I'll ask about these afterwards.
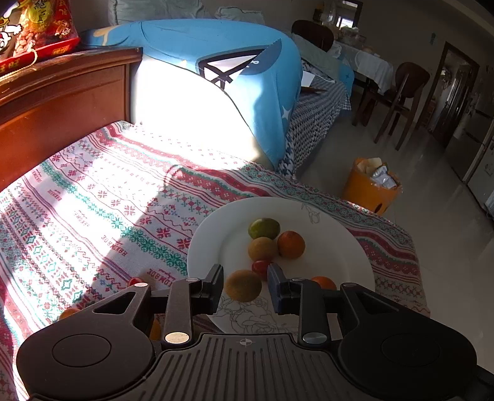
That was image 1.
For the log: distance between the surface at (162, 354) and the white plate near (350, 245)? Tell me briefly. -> Close to 26.4 centimeters.
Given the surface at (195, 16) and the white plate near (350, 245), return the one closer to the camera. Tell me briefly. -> The white plate near (350, 245), it seems.
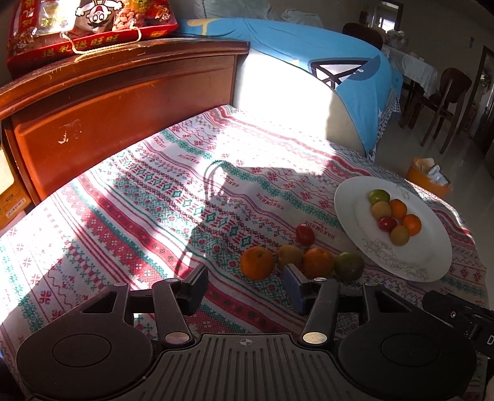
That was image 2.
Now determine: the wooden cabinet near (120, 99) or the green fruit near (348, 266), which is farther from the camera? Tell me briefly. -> the wooden cabinet
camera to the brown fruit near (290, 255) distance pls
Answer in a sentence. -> It's about 21.4 centimeters away.
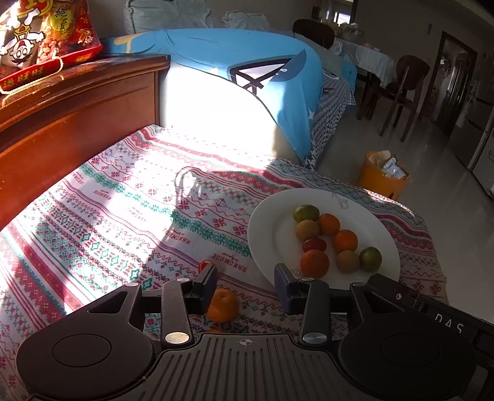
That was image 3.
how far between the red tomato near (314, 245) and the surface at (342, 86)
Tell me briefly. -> Around 143.1 centimeters.
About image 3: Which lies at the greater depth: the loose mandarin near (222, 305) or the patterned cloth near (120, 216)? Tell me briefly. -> Probably the patterned cloth.
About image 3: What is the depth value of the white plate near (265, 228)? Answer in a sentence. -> It's 28.2 centimeters away.
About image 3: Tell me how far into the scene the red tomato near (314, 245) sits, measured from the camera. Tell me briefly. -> Somewhere near 25.5 centimeters.
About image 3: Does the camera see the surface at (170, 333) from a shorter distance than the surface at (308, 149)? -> yep
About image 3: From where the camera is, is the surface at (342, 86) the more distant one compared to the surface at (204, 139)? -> yep
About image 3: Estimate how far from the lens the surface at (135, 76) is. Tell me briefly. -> Looks like 35.9 centimeters.
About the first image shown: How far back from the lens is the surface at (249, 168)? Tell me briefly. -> About 36.4 centimeters from the camera.
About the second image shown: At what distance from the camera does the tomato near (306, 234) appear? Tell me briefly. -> Somewhere near 24.5 centimeters.
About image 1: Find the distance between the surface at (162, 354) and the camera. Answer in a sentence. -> The camera is 5.1 centimeters from the surface at (162, 354).
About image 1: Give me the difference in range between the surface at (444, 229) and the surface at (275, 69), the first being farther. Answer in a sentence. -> The gap is 78.9 centimeters.
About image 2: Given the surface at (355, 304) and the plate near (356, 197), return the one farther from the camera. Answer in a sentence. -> The plate near (356, 197) is the more distant one.
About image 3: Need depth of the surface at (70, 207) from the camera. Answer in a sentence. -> I'd say 26.2 centimeters.
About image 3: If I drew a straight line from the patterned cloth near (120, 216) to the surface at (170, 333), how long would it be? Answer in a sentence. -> That's roughly 25.1 centimeters.
